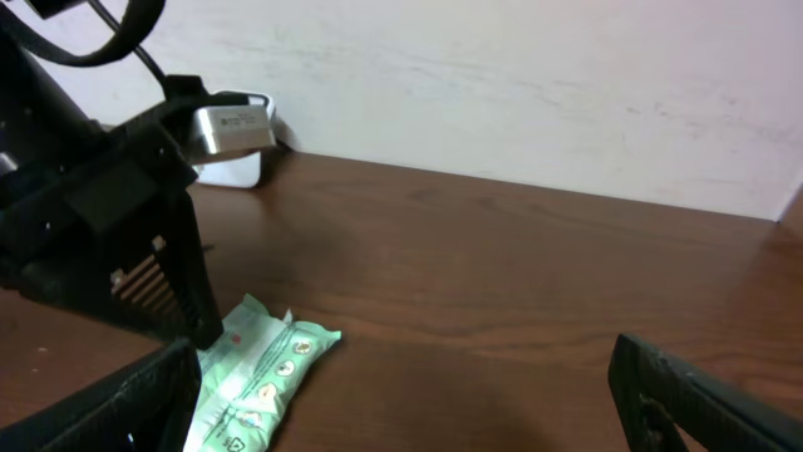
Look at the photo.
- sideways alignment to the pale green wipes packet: Left 88mm
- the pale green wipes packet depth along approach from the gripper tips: 127mm
